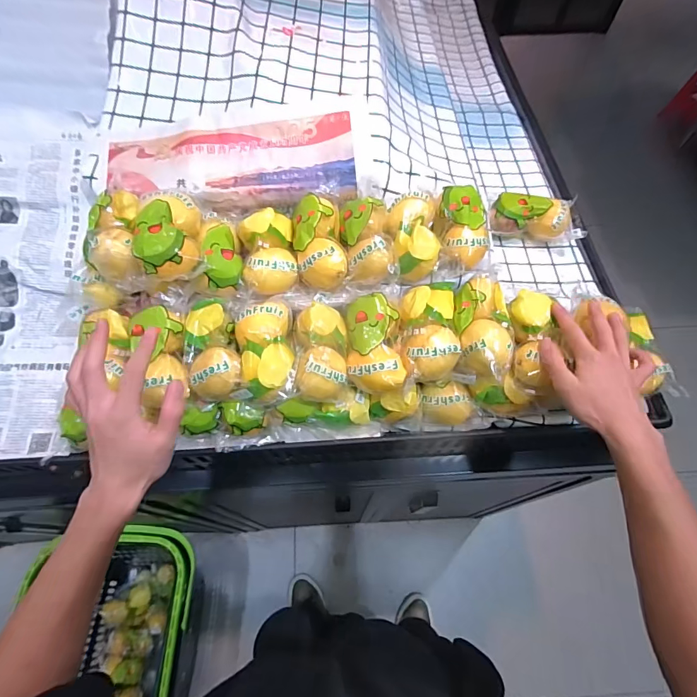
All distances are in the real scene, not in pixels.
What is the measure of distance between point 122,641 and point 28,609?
1.098 meters

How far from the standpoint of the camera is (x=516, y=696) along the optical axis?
45.73 inches

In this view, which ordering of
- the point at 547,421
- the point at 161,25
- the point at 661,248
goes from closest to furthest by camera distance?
the point at 547,421 < the point at 161,25 < the point at 661,248

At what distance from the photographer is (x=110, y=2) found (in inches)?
23.13

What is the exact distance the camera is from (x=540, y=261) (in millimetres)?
702

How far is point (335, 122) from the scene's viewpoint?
56.7 centimetres

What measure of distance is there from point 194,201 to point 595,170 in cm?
233.4

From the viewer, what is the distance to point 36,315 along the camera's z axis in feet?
1.960

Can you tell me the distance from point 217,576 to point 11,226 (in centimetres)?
119.0

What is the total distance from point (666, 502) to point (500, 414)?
0.193 m

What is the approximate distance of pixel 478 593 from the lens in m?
1.282

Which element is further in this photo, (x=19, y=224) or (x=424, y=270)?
(x=19, y=224)

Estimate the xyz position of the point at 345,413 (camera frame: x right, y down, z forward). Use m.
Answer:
(-0.005, 0.084, 0.524)

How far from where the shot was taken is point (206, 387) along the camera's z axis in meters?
0.484

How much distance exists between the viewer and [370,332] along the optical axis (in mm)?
496

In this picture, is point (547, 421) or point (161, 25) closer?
point (547, 421)

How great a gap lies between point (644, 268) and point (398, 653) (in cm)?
225.6

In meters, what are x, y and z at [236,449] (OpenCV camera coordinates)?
(-0.147, 0.132, 0.528)

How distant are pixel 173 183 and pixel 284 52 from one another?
27.5 centimetres

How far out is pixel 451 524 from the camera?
1.371 metres

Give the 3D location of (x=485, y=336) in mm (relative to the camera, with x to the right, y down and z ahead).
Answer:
(166, -15, 490)

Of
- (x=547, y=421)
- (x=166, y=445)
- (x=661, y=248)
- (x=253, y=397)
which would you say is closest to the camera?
(x=166, y=445)

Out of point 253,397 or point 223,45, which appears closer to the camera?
point 253,397
